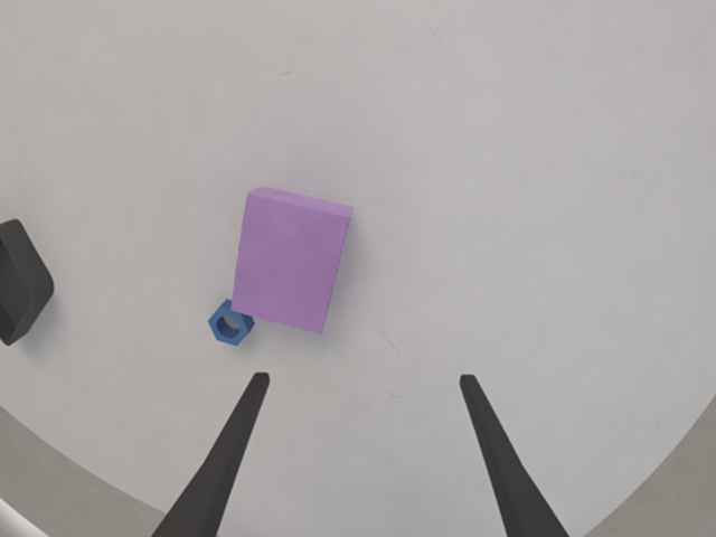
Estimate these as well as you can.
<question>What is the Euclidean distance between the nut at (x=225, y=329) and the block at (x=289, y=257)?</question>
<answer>83 mm</answer>
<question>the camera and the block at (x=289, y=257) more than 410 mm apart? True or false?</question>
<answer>False</answer>
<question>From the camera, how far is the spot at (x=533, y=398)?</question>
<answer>247 mm</answer>
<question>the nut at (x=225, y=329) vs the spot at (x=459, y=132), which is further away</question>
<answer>The nut at (x=225, y=329)</answer>
